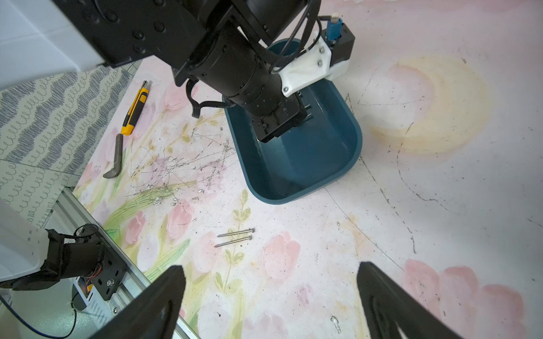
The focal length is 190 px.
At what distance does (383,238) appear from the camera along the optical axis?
0.248m

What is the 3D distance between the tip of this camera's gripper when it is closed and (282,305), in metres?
0.224

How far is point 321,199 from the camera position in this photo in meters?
0.291

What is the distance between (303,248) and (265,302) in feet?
0.306

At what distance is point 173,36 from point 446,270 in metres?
0.344

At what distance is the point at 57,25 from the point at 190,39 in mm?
71

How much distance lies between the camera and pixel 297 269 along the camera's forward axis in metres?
0.277

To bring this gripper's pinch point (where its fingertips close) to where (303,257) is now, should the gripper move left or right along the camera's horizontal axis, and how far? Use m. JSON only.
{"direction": "right", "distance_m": 0.050}

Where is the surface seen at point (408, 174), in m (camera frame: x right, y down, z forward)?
(0.188, 0.012, 0.257)

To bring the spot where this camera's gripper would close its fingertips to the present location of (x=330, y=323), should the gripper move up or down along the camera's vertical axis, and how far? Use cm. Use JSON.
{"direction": "down", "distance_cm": 13.9}

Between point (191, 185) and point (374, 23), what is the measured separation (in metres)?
0.448

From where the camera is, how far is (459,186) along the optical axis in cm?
23.3

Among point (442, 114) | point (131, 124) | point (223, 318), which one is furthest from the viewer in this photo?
point (131, 124)

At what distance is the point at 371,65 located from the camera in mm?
318

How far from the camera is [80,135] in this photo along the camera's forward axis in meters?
0.580

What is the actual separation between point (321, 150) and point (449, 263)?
0.652ft

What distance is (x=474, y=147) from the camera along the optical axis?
237mm

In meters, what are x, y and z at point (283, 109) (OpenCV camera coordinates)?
(0.018, -0.064, 0.233)

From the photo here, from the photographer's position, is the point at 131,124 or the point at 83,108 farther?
the point at 83,108

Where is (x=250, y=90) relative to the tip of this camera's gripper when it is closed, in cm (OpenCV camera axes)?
(-2.0, -12.4, 10.4)

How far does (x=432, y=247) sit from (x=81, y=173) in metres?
0.893

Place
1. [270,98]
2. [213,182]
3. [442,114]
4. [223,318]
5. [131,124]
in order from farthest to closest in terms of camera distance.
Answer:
[131,124], [213,182], [223,318], [442,114], [270,98]

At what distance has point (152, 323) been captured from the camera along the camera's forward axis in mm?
73

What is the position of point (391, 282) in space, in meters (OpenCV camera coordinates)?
(0.049, 0.044, 0.077)

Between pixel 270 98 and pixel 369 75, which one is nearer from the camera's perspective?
pixel 270 98

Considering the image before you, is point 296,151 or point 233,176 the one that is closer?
point 296,151

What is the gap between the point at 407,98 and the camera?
11.14 inches
